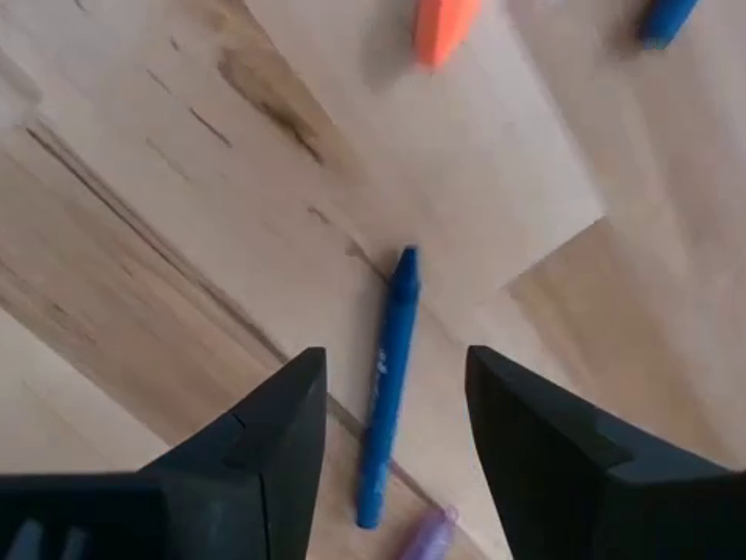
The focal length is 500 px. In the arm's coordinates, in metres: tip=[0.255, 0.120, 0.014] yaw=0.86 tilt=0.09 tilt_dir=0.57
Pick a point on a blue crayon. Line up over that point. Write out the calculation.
Blue crayon: pixel (404, 282)
Where the gripper would land: (386, 316)
Gap right in the image ≈ 0.004 m
Gap up in the image ≈ 0.009 m
Image right, in the arm's axes = (cos(yaw), sin(yaw)) = (cos(0.86), sin(0.86)) = (0.652, 0.758)
Image up, in the arm's axes = (-sin(yaw), cos(yaw)) = (-0.758, 0.652)
Move = gap right × image right + gap up × image up = 0.004 × (0.652, 0.758) + 0.009 × (-0.758, 0.652) = (-0.004, 0.009) m
Target = tip + move = (0.255, 0.120) + (-0.004, 0.009) = (0.251, 0.129) m
Distance to move = √((-0.004)² + 0.009²) = 0.010 m
Lined up before moving (within 0.02 m)? 0.010 < 0.02, so yes
